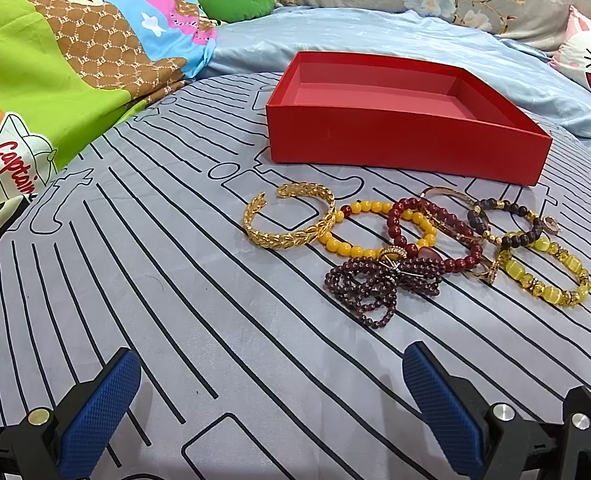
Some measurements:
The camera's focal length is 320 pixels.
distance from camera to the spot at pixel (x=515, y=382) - 118 millimeters
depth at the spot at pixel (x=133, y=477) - 92 millimeters
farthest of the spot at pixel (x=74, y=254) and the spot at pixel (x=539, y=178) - the spot at pixel (x=539, y=178)
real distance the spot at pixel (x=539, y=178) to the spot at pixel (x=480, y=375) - 233 millimeters
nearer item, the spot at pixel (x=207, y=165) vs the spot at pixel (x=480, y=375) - the spot at pixel (x=480, y=375)
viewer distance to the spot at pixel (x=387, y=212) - 205 millimeters
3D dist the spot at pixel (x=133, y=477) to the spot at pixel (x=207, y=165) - 231 millimeters
